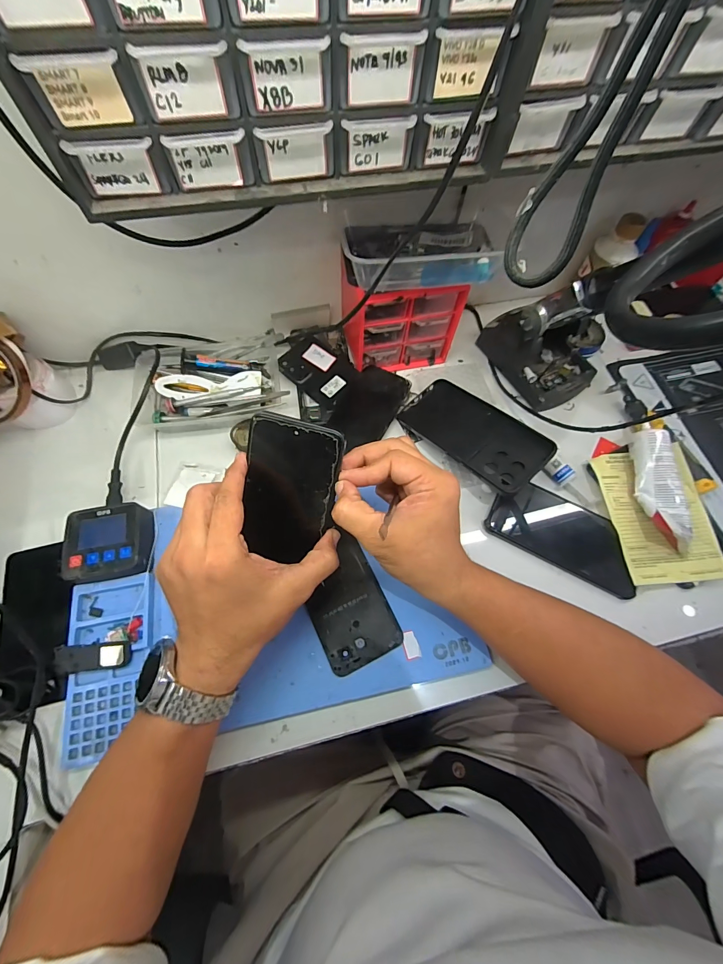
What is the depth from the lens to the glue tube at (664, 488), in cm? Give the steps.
Edge pixels: (648, 423), (679, 553)
True size parallel to the image plane ≈ 14.8 cm
Size in the image = sqrt((679 - 648)^2 + (553 - 423)^2) = 134 px
Focal length ≈ 370 px
Distance = focal length * true size / size in the image = 370 * 14.8 / 134 = 40.9 cm
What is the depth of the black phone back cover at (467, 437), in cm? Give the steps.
Edge pixels: (420, 393), (538, 472)
True size parallel to the image plane ≈ 16.5 cm
Size in the image = sqrt((538 - 420)^2 + (472 - 393)^2) = 142 px
Distance = focal length * true size / size in the image = 370 * 16.5 / 142 = 43.0 cm
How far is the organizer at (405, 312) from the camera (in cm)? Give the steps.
Edge pixels: (340, 298), (468, 298)
True size parallel to the image plane ≈ 15.8 cm
Size in the image = 468 - 340 = 128 px
Distance = focal length * true size / size in the image = 370 * 15.8 / 128 = 45.7 cm
